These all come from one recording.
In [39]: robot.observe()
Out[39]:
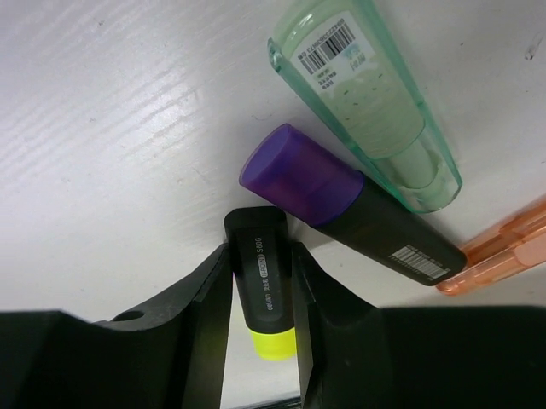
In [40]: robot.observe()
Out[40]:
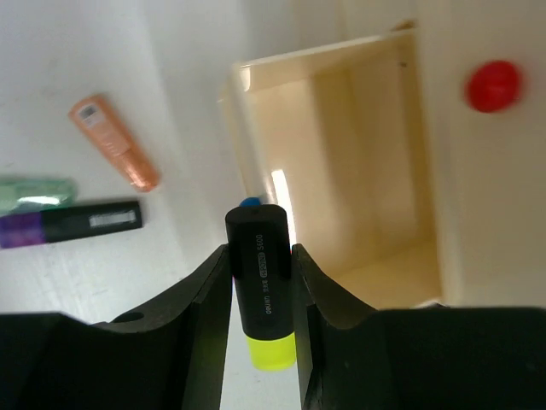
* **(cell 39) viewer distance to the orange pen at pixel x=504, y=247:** 13.6 centimeters.
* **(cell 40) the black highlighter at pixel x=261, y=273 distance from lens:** 13.5 centimeters.
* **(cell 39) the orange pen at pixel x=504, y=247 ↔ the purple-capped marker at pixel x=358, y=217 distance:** 6.9 centimeters.
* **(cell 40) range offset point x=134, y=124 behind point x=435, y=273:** 6.9 centimeters.
